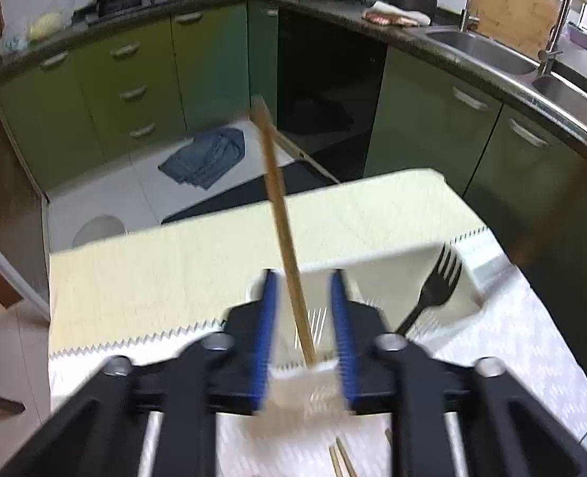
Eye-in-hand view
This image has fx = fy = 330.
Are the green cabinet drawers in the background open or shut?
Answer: They are shut.
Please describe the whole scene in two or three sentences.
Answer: A white holder with a few utensils, including a black one, stands on a table covered with a light patterned cloth. The black gripper is in the foreground. Behind the table is a kitchen with green cabinets, a dark countertop and a metal sink.
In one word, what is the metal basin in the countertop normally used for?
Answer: Washing
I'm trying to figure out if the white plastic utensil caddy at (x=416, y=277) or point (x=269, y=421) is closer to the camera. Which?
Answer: The white plastic utensil caddy at (x=416, y=277)
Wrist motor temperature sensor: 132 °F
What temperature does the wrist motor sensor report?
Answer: 132 °F
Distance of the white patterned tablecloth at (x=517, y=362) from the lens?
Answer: 0.299 m
